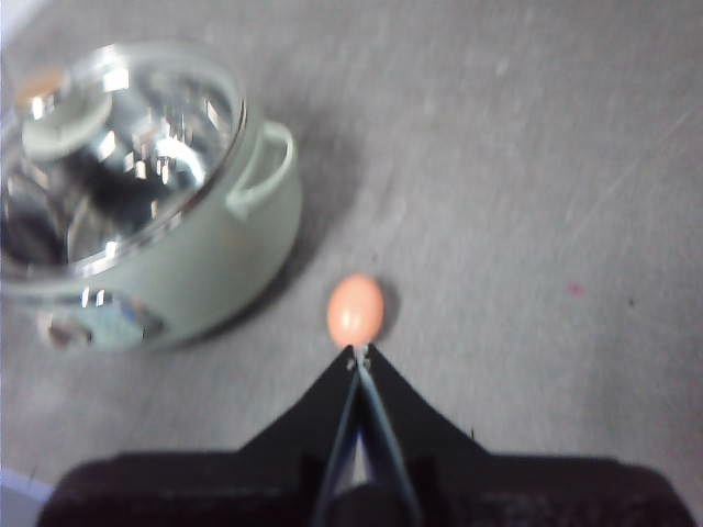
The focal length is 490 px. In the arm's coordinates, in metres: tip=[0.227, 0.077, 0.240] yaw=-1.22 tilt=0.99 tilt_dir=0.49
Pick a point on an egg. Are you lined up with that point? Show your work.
Egg: at (354, 309)
Spot straight below the gripper: (429, 503)
Gap right in the image ≈ -0.043 m
Gap up in the image ≈ 0.125 m
Image right, in the arm's axes = (cos(yaw), sin(yaw)) = (cos(-1.22), sin(-1.22)) = (0.344, -0.939)
Image up, in the arm's axes = (-sin(yaw), cos(yaw)) = (0.939, 0.344)
Move = gap right * image right + gap up * image up = -0.043 * (0.344, -0.939) + 0.125 * (0.939, 0.344) = (0.103, 0.083) m
Target = tip + move = (0.227, 0.077) + (0.103, 0.083) = (0.330, 0.160) m
Distance to move = sqrt(0.103^2 + 0.083^2) = 0.132 m
Lined up (within 0.02 m)? 0.132 >= 0.02, so no
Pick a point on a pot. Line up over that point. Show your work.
Pot: at (144, 198)
Spot straight below the gripper: (429, 503)
Gap right in the image ≈ -0.257 m
Gap up in the image ≈ 0.277 m
Image right, in the arm's axes = (cos(yaw), sin(yaw)) = (cos(-1.22), sin(-1.22)) = (0.344, -0.939)
Image up, in the arm's axes = (-sin(yaw), cos(yaw)) = (0.939, 0.344)
Move = gap right * image right + gap up * image up = -0.257 * (0.344, -0.939) + 0.277 * (0.939, 0.344) = (0.172, 0.337) m
Target = tip + move = (0.227, 0.077) + (0.172, 0.337) = (0.399, 0.414) m
Distance to move = sqrt(0.172^2 + 0.337^2) = 0.378 m
Lined up before moving (within 0.02 m)? 0.378 >= 0.02, so no
